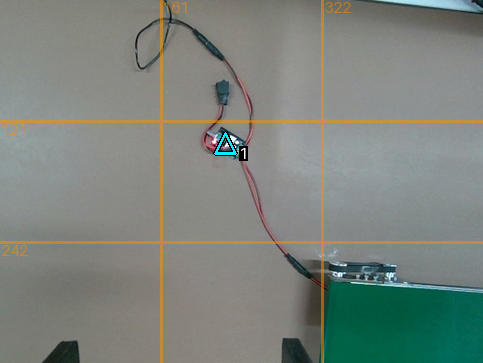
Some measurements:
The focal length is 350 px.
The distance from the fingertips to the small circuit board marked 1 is forty-five centimetres.
